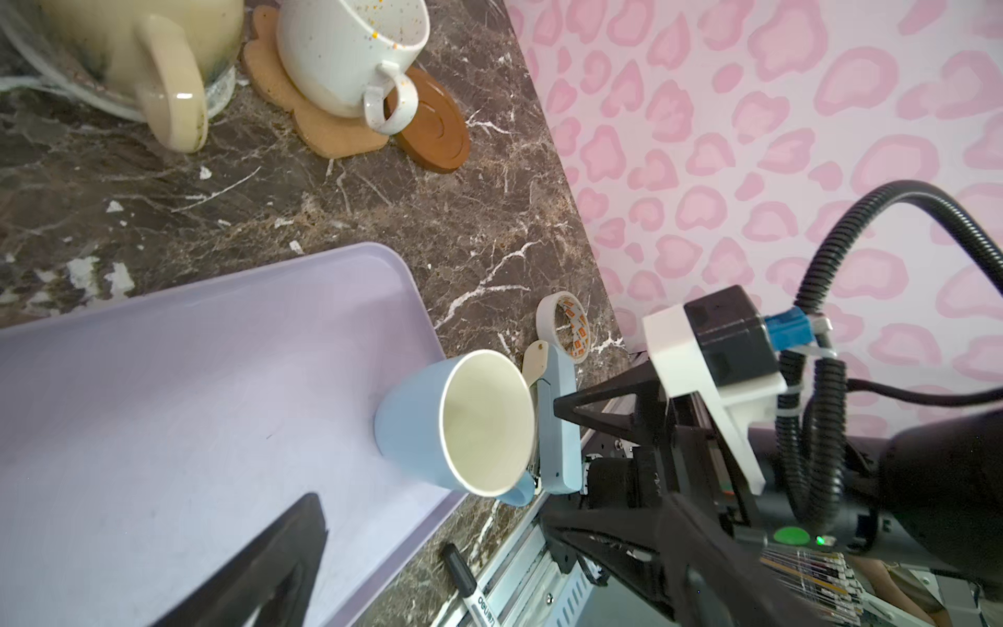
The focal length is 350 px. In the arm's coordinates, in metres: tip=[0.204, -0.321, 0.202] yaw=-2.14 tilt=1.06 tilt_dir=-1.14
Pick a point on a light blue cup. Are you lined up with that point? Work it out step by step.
Light blue cup: at (423, 429)
Going straight down, the gripper lands at: (274, 483)
Offset right in the image: about 0.049 m
Offset up in the image: about 0.028 m
Image right, in the arm's axes = (cos(yaw), sin(yaw)) = (cos(-2.14), sin(-2.14)) = (-0.539, -0.842)
Image up, in the arm's axes = (-sin(yaw), cos(yaw)) = (0.842, -0.539)
Move = offset right * image right + offset up * image up = 0.049 * (-0.539, -0.842) + 0.028 * (0.842, -0.539) = (-0.003, -0.056) m
Goal = tip + move = (0.204, -0.321) + (-0.003, -0.056) = (0.201, -0.377) m
Distance to move = sqrt((-0.003)^2 + (-0.056)^2) = 0.056 m
Lined up (within 0.02 m)? 0.056 >= 0.02, so no
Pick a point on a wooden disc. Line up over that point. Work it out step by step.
Wooden disc: at (433, 140)
Going straight down, the gripper lands at: (274, 483)
Offset right in the image: about 0.094 m
Offset up in the image: about 0.315 m
Image right, in the arm's axes = (cos(yaw), sin(yaw)) = (cos(-2.14), sin(-2.14)) = (-0.539, -0.842)
Image up, in the arm's axes = (-sin(yaw), cos(yaw)) = (0.842, -0.539)
Move = offset right * image right + offset up * image up = 0.094 * (-0.539, -0.842) + 0.315 * (0.842, -0.539) = (0.215, -0.249) m
Goal = tip + move = (0.204, -0.321) + (0.215, -0.249) = (0.419, -0.570) m
Distance to move = sqrt(0.215^2 + (-0.249)^2) = 0.329 m
Already lined up (within 0.02 m)? 0.329 >= 0.02, so no
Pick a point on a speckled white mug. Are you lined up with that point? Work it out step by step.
Speckled white mug: at (350, 44)
Going straight down, the gripper lands at: (274, 483)
Offset right in the image: about -0.024 m (measured in the arm's xy plane; from this camera angle, the point appears right of the landing spot)
Offset up in the image: about 0.261 m
Image right, in the arm's axes = (cos(yaw), sin(yaw)) = (cos(-2.14), sin(-2.14)) = (-0.539, -0.842)
Image up, in the arm's axes = (-sin(yaw), cos(yaw)) = (0.842, -0.539)
Move = offset right * image right + offset up * image up = -0.024 * (-0.539, -0.842) + 0.261 * (0.842, -0.539) = (0.233, -0.120) m
Goal = tip + move = (0.204, -0.321) + (0.233, -0.120) = (0.437, -0.441) m
Distance to move = sqrt(0.233^2 + (-0.120)^2) = 0.262 m
Lined up (within 0.02 m)? 0.262 >= 0.02, so no
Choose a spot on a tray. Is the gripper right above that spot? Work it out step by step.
Tray: at (189, 403)
Going straight down, the gripper lands at: (274, 483)
Offset right in the image: about -0.052 m
Offset up in the image: about 0.042 m
Image right, in the arm's axes = (cos(yaw), sin(yaw)) = (cos(-2.14), sin(-2.14)) = (-0.539, -0.842)
Image up, in the arm's axes = (-sin(yaw), cos(yaw)) = (0.842, -0.539)
Move = offset right * image right + offset up * image up = -0.052 * (-0.539, -0.842) + 0.042 * (0.842, -0.539) = (0.063, 0.021) m
Goal = tip + move = (0.204, -0.321) + (0.063, 0.021) = (0.267, -0.300) m
Distance to move = sqrt(0.063^2 + 0.021^2) = 0.066 m
Lined up (within 0.02 m)? 0.066 >= 0.02, so no
